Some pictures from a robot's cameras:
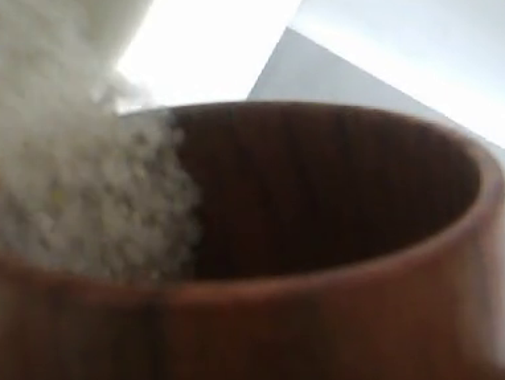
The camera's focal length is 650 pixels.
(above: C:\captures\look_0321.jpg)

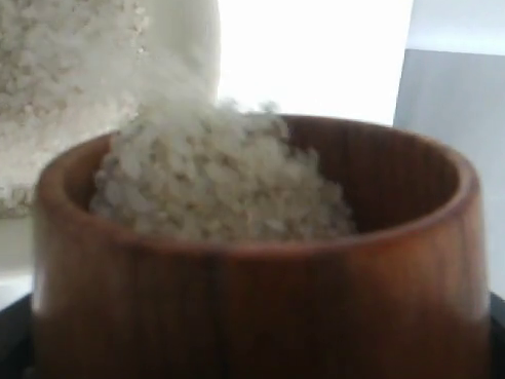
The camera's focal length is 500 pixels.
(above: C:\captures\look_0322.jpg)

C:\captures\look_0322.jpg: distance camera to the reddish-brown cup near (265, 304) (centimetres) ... 6.1
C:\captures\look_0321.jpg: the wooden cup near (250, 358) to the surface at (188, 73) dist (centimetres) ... 25.8
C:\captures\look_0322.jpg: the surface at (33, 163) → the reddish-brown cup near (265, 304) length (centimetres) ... 11.8
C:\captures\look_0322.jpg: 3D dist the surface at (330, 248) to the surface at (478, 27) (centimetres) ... 35.1
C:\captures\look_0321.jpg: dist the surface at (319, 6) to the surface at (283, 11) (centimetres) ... 3.0
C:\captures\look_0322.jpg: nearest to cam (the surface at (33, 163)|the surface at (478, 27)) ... surface at (33, 163)
